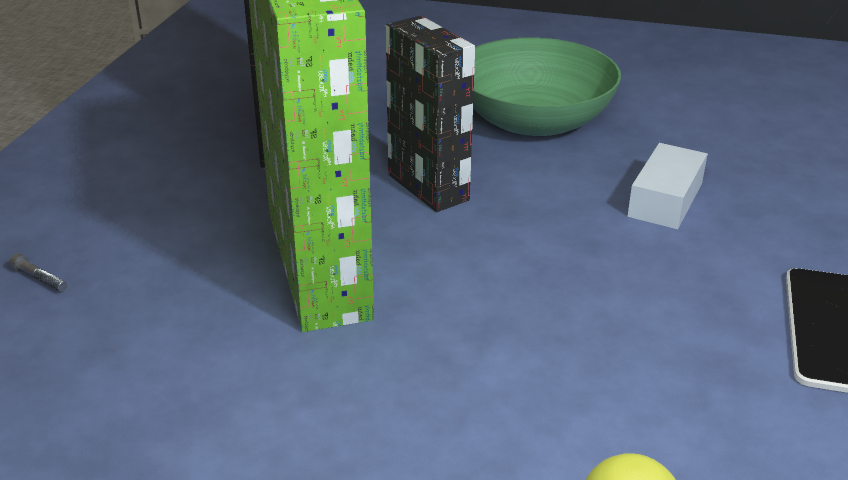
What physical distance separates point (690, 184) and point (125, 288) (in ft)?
1.796

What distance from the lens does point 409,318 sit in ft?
2.851

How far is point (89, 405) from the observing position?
77.7 centimetres

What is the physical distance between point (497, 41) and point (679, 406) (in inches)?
22.88

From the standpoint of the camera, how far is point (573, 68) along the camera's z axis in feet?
3.985

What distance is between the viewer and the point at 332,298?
841 mm

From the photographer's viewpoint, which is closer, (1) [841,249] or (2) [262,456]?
(2) [262,456]

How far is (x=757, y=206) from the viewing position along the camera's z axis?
1.023 metres

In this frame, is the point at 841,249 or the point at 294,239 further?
the point at 841,249

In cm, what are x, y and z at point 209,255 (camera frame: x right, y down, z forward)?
(-20.3, 1.5, 94.6)

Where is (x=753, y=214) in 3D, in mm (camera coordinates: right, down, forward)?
(332, -26, 1011)

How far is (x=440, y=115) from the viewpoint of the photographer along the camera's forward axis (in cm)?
95.1

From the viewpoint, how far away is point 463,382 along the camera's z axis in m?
0.801

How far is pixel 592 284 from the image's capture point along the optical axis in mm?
911

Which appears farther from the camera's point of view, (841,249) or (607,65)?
(607,65)

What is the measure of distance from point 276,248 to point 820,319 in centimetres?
49.4

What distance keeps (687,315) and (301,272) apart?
33.7 centimetres

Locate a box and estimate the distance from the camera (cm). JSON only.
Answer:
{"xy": [429, 111], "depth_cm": 95.9}

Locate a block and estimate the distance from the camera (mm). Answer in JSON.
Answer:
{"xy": [667, 185], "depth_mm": 986}
